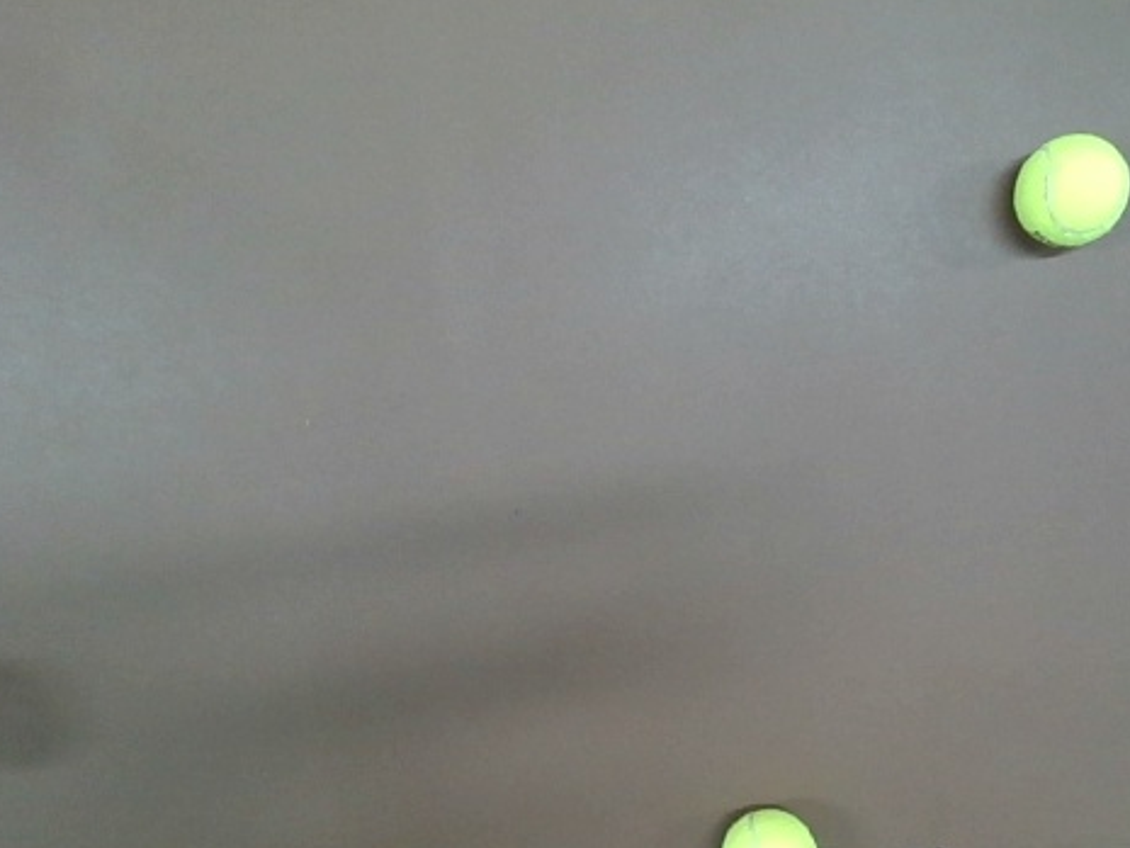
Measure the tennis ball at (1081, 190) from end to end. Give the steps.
Actual span ~ 6.5 cm
Endpoints: (1014, 190), (1128, 190)
Span in pixels = 1128 - 1014 = 114 px
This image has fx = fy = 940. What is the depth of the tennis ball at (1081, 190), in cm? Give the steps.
Distance from the camera = focal length * actual span / span in pixels = 940 * 6.5 / 114 = 53.6 cm
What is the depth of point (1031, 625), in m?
0.660
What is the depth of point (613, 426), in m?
0.635
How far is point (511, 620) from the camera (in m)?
0.662
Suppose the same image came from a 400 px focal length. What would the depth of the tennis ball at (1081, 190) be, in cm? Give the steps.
Distance from the camera = focal length * actual span / span in pixels = 400 * 6.5 / 114 = 22.8 cm
